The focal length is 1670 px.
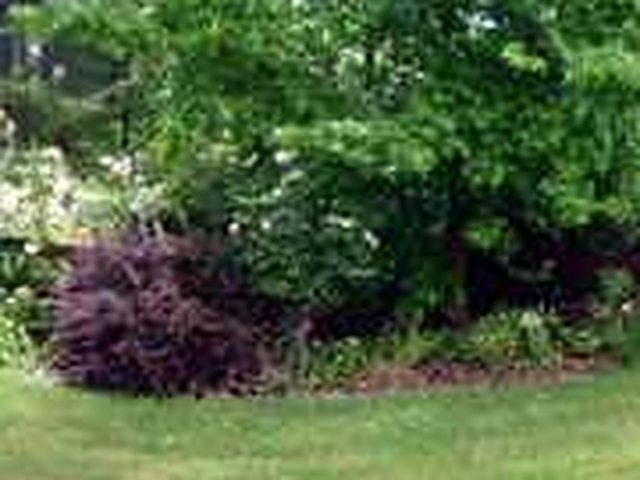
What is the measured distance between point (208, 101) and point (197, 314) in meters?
1.53

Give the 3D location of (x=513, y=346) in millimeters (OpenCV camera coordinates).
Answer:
(1278, 703, 10973)

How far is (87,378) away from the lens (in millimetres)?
10372

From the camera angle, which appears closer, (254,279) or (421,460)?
(421,460)

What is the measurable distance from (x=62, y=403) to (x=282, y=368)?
146cm

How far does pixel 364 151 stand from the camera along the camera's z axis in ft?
33.5

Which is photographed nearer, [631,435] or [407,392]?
[631,435]

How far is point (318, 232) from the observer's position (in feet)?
35.7

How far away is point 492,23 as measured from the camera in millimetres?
10940

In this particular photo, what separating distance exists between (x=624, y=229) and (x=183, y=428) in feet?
14.1

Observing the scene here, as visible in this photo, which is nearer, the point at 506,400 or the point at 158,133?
the point at 506,400

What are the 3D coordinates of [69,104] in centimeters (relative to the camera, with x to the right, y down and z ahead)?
(-426, -231, 2894)

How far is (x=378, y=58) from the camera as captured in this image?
11509 mm

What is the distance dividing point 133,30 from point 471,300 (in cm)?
310

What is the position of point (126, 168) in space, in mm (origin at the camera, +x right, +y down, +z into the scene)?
(-1490, -550, 13072)

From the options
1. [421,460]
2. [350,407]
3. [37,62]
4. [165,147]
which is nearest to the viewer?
[421,460]

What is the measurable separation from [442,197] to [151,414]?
8.93 feet

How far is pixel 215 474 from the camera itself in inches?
315

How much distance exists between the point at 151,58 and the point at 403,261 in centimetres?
362

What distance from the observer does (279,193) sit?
11217 mm

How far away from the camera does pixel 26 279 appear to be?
1241 cm

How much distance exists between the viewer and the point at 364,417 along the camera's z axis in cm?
939

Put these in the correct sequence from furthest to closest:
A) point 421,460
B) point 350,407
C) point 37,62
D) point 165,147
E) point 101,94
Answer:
point 37,62 → point 101,94 → point 165,147 → point 350,407 → point 421,460
